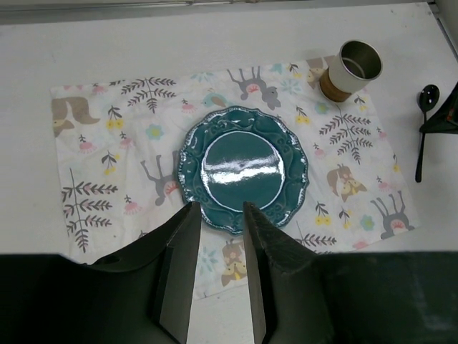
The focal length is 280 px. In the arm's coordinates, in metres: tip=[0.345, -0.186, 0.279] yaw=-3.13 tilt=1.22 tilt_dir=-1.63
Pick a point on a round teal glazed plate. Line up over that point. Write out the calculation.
Round teal glazed plate: pixel (240, 157)
Spot straight below the gripper: (190, 245)
Gap right in the image: about 0.073 m
Gap up in the image: about 0.135 m
Image right, in the arm's axes = (cos(yaw), sin(yaw)) = (cos(-3.13), sin(-3.13)) = (-1.000, -0.012)
Image up, in the arm's axes = (-sin(yaw), cos(yaw)) = (0.012, -1.000)
Move = gap right * image right + gap up * image up = 0.073 * (-1.000, -0.012) + 0.135 * (0.012, -1.000) = (-0.071, -0.136) m
New position = tip + move = (0.345, -0.186) + (-0.071, -0.136) = (0.274, -0.322) m
Distance to move = sqrt((-0.071)^2 + (-0.136)^2) = 0.153 m
Lined up before moving (within 0.02 m)? 0.153 >= 0.02, so no
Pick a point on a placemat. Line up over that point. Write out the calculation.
Placemat: pixel (122, 129)
Spot straight below the gripper: (190, 245)
Gap right in the image: about -0.111 m
Gap up in the image: about 0.169 m
Image right, in the arm's axes = (cos(yaw), sin(yaw)) = (cos(-3.13), sin(-3.13)) = (-1.000, -0.012)
Image up, in the arm's axes = (-sin(yaw), cos(yaw)) = (0.012, -1.000)
Move = gap right * image right + gap up * image up = -0.111 * (-1.000, -0.012) + 0.169 * (0.012, -1.000) = (0.113, -0.168) m
New position = tip + move = (0.345, -0.186) + (0.113, -0.168) = (0.458, -0.354) m
Distance to move = sqrt(0.113^2 + (-0.168)^2) = 0.202 m
Lined up before moving (within 0.02 m)? 0.202 >= 0.02, so no
